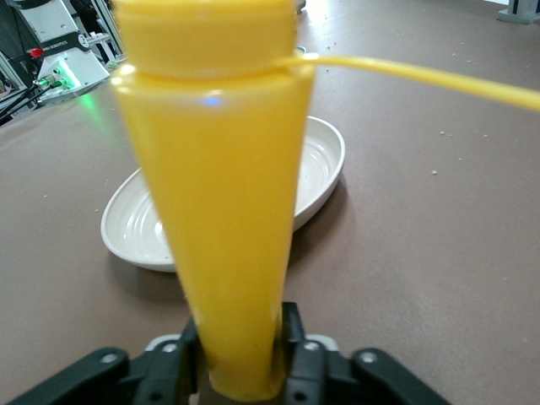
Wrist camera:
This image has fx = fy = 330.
[request] How far would the fingers have to move in a straight line to touch the beige-white plate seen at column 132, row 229?
[reply] 13.5 centimetres
[request] Please state the horizontal and vertical adjustment that aligns the gripper's axis with the yellow squeeze bottle seen at column 214, row 114.
[reply] 0.1 centimetres left and 8.8 centimetres up
